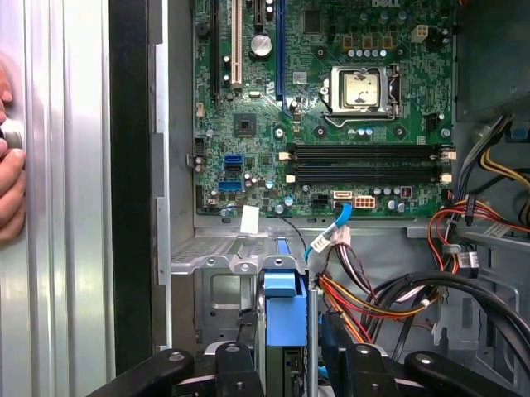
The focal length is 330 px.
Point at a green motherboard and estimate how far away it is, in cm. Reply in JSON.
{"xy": [325, 95], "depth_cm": 31.0}
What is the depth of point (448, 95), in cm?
30.9
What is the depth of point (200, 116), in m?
0.309
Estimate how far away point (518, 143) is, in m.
0.318
